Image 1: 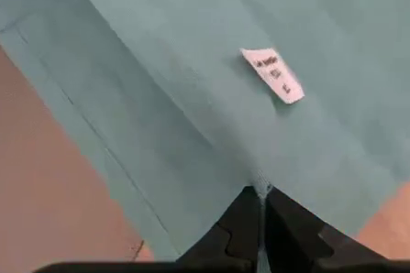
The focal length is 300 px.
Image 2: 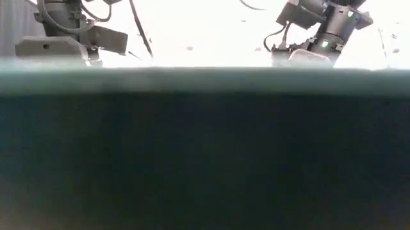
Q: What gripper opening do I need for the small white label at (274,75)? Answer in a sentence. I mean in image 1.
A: The small white label at (274,75) measures 17 millimetres across.
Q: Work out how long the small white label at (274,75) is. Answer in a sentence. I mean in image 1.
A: Measured along its longest side, the small white label at (274,75) is about 40 millimetres.
